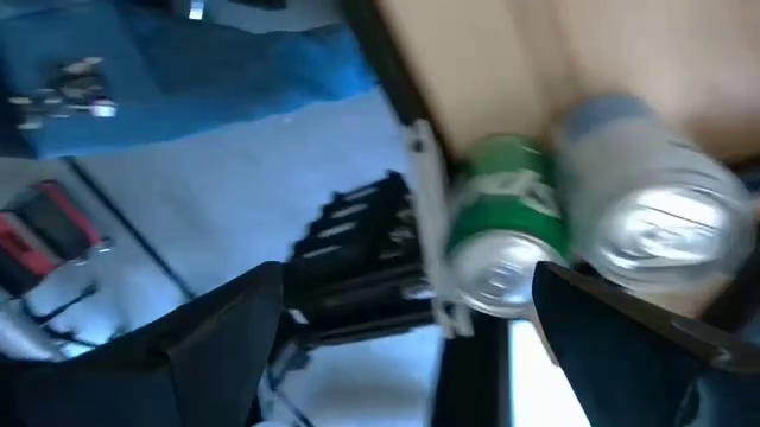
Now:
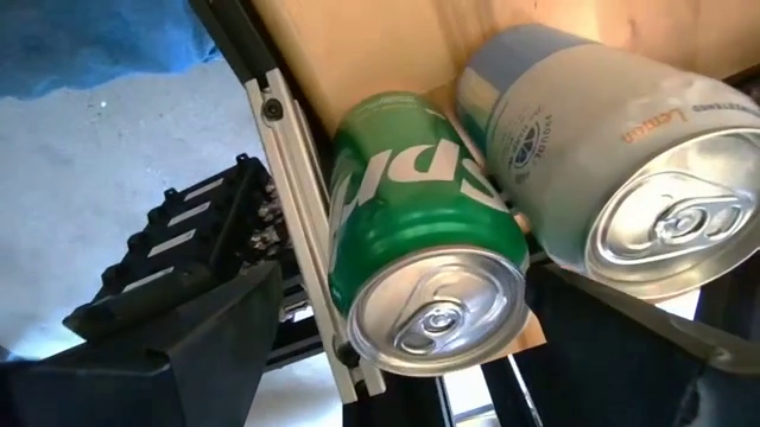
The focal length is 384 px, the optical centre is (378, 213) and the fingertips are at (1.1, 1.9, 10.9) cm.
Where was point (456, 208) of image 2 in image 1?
[522, 211]
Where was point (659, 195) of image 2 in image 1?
[644, 222]
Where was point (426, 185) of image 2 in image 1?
[508, 197]
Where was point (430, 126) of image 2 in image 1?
[522, 159]
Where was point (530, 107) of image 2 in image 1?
[583, 155]
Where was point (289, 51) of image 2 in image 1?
[430, 102]
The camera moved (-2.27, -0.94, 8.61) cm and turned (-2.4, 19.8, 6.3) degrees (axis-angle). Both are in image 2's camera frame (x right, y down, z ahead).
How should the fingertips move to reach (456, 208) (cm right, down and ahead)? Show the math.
In image 1: (522, 211)
Lens distortion: small
With the camera's turn undone = (522, 211) rotated by (2.4, -19.8, -6.3) degrees = (382, 188)
Parallax in x = 382 − 456 = -74 px
Pixels from centre = 382 − 378 = 4 px
Depth = (focal length × move right − pixels from centre × move ahead) / parallax = (384 × (-2.27) − 4 × 8.61) / (-74) = (-871.68 − 34.44) / (-74) = -906.12 / (-74) = 12.2 cm
Right of the camera = (x − centre x) × depth / focal length = (456 − 378) × 12.2 / 384 = 2.5 cm
Down from the camera = (y − centre y) × depth / focal length = (208 − 213) × 12.2 / 384 = -0.2 cm
From the fingertips = (right, down, depth) − fingertips = (2.5, -0.2, 12.2) − (1.1, 1.9, 10.9) = (1.4, -2.1, 1.3) cm
Between the fingers? no
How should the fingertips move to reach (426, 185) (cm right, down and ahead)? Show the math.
In image 1: (508, 197)
Lens distortion: small
With the camera's turn undone = (508, 197) rotated by (2.4, -19.8, -6.3) degrees = (368, 176)
Parallax in x = 368 − 426 = -58 px
Pixels from centre = 368 − 378 = -10 px
Depth = (focal length × move right − pixels from centre × move ahead) / parallax = (384 × (-2.27) − (-10) × 8.61) / (-58) = (-871.68 − (-86.1)) / (-58) = -785.58 / (-58) = 13.5 cm
Right of the camera = (x − centre x) × depth / focal length = (426 − 378) × 13.5 / 384 = 1.7 cm
Down from the camera = (y − centre y) × depth / focal length = (185 − 213) × 13.5 / 384 = -1.0 cm
From the fingertips = (right, down, depth) − fingertips = (1.7, -1.0, 13.5) − (1.1, 1.9, 10.9) = (0.6, -2.9, 2.6) cm
Between the fingers? no
